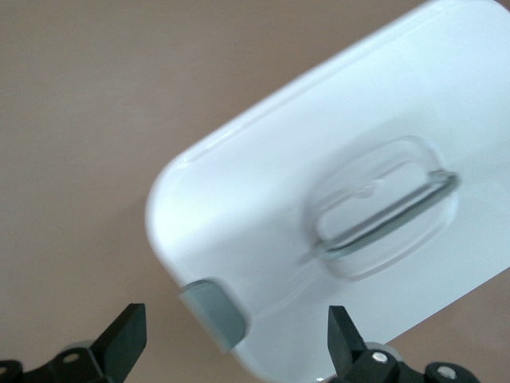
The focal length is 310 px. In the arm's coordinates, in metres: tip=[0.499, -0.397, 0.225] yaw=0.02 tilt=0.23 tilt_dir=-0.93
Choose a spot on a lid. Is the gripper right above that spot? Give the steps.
Lid: at (355, 191)
Spot straight below the gripper: (230, 246)
Error right in the picture ≈ 0.102 m
Error up in the picture ≈ 0.038 m
Picture right, in the arm's axes = (cos(yaw), sin(yaw)) = (cos(0.02), sin(0.02)) = (1.000, 0.020)
Picture up, in the arm's axes = (-sin(yaw), cos(yaw)) = (-0.020, 1.000)
Move = error right × picture right + error up × picture up = 0.102 × (1.000, 0.020) + 0.038 × (-0.020, 1.000) = (0.101, 0.040) m
Goal = tip + move = (0.499, -0.397) + (0.101, 0.040) = (0.600, -0.357) m
Distance to move = √(0.101² + 0.040²) = 0.109 m
Lined up (within 0.02 m)? 0.109 ≥ 0.02, so no
